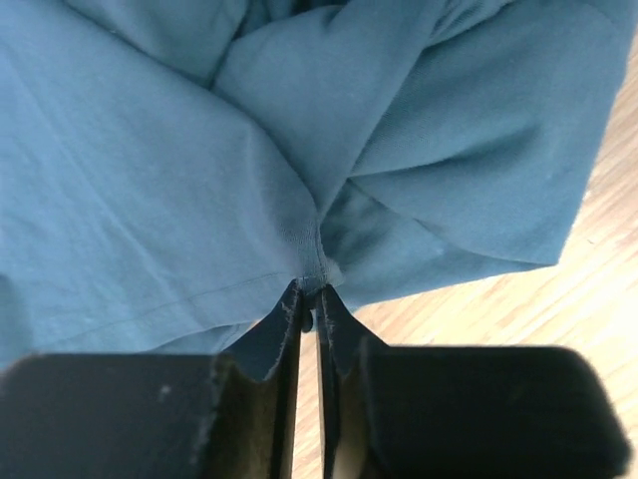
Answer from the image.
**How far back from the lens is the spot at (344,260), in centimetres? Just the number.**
18

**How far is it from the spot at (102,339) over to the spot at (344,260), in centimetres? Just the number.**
17

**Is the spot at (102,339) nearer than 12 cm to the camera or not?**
No.

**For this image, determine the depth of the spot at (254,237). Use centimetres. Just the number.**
18

